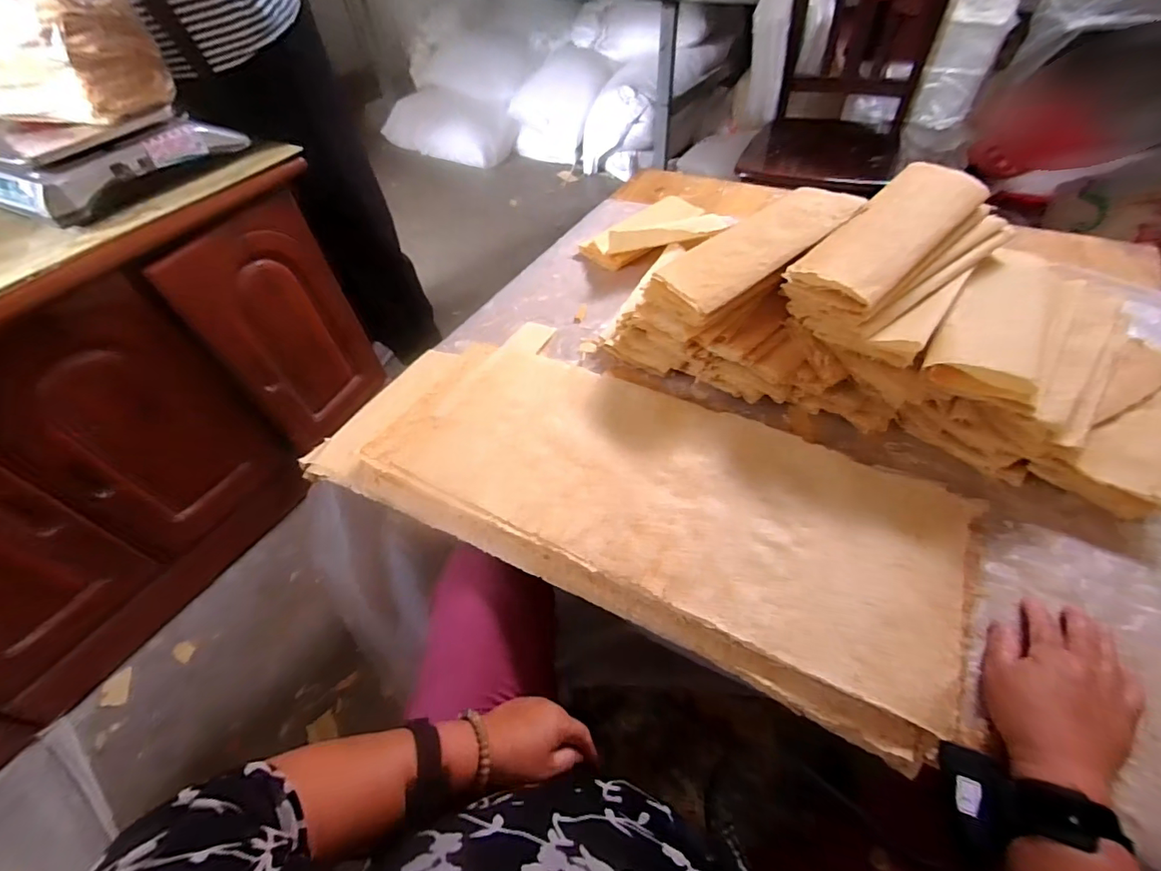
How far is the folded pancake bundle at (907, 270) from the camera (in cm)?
61.1
